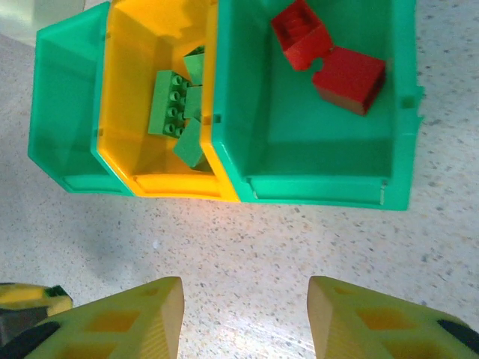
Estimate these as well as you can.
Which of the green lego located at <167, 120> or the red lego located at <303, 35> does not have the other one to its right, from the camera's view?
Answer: The red lego
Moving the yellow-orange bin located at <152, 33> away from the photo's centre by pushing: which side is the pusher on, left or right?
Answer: Right
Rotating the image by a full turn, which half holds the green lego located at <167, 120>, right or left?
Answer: Left
